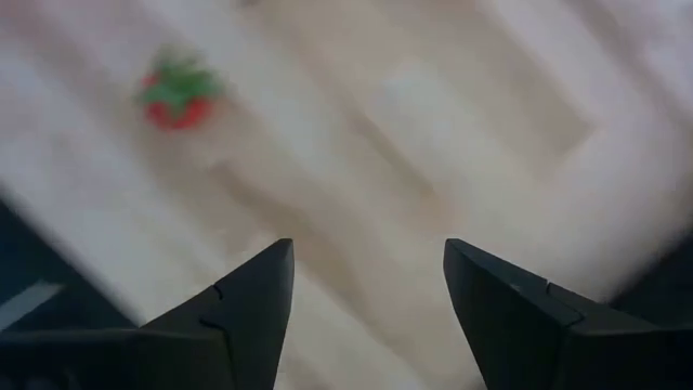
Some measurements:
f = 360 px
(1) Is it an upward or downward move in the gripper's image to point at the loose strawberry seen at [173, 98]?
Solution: Up.
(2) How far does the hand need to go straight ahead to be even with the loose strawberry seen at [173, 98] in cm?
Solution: Approx. 8 centimeters.
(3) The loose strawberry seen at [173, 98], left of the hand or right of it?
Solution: Left.
